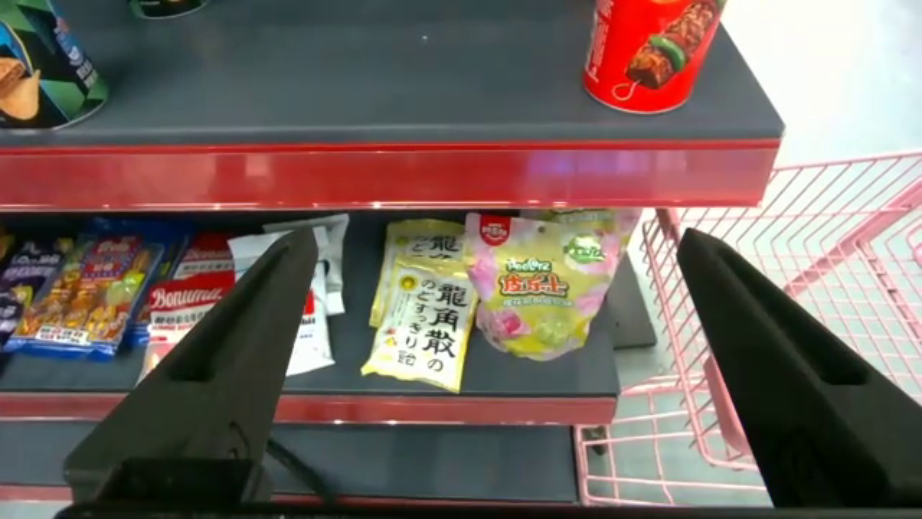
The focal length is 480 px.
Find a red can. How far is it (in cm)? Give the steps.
Location: (651, 33)
Edge pixels: (588, 56), (703, 56)
Size in the image = 703 − 588 = 115 px
True size ≈ 6.0 cm
Distance from the camera = focal length × true size / size in the image = 480 × 6.0 / 115 = 25.0 cm
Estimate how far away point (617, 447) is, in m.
0.989
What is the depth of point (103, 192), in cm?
29.5
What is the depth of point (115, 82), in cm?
32.6
